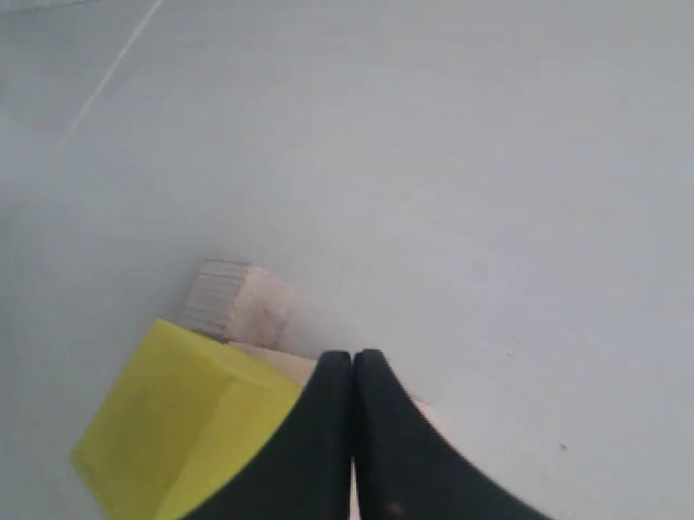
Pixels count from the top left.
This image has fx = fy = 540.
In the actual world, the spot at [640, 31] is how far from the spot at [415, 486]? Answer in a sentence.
The distance is about 0.340 m.
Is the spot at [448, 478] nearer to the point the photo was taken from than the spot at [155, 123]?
yep
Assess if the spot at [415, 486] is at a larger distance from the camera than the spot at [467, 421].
nope
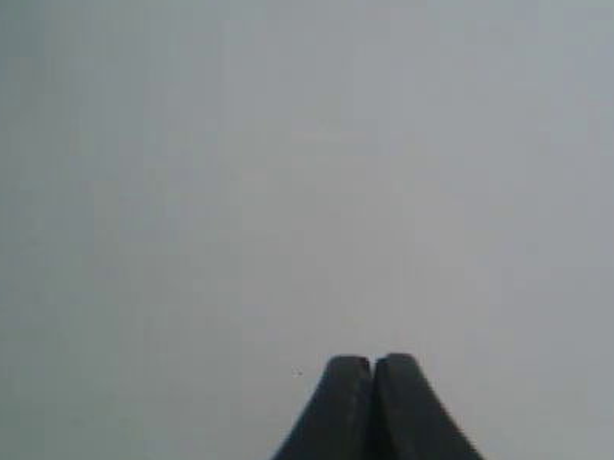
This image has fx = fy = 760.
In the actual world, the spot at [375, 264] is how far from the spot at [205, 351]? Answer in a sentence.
The distance is about 0.189 m.
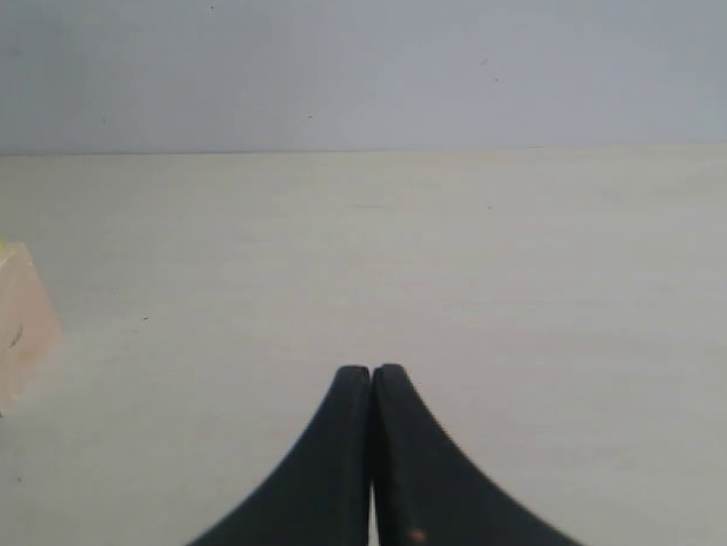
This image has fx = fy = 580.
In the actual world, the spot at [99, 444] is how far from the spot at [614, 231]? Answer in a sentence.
The distance is about 0.436 m.
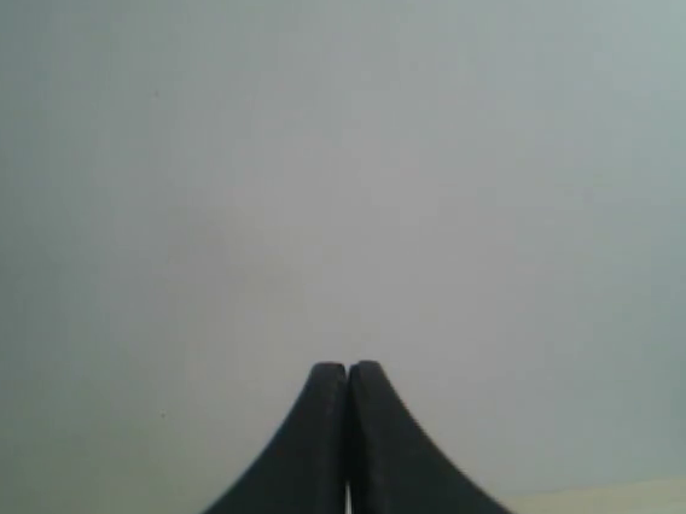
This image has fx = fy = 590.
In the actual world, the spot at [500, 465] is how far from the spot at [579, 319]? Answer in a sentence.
The distance is about 0.195 m.
